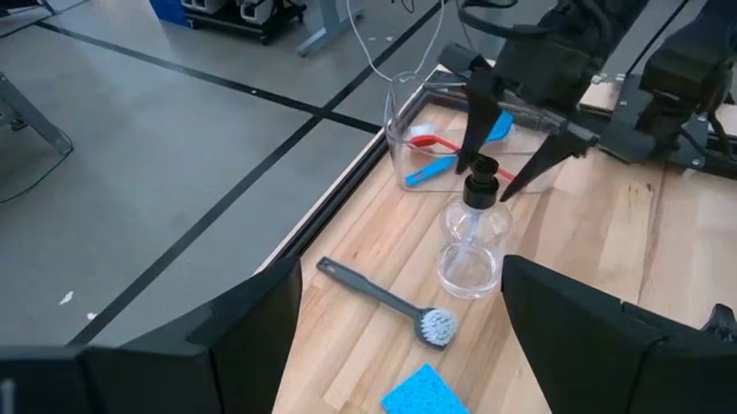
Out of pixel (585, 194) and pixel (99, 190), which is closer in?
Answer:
pixel (585, 194)
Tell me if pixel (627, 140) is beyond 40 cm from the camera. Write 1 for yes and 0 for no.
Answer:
0
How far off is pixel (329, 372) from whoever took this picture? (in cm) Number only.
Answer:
40.7
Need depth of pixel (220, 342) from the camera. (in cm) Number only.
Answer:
6.1
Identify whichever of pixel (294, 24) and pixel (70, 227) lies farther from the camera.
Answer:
pixel (294, 24)
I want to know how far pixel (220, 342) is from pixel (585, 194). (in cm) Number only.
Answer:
56.9
